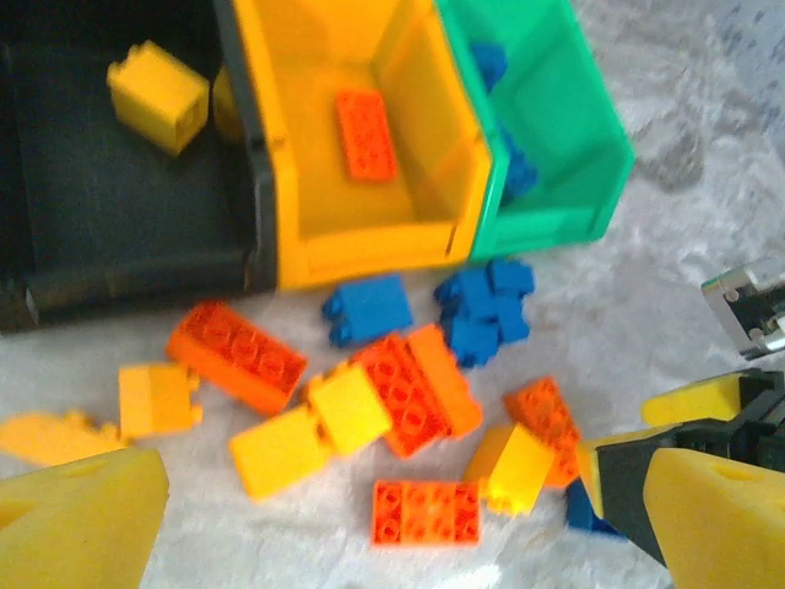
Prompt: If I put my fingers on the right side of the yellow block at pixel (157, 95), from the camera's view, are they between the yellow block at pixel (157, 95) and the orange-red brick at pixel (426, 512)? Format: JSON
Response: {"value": "yes"}

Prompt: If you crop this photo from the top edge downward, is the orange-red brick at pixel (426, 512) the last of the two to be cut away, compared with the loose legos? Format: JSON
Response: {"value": "yes"}

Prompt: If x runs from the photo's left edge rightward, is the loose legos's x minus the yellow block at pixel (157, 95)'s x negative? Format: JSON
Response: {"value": "no"}

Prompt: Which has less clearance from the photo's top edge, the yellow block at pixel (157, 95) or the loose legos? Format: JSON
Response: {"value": "the yellow block"}

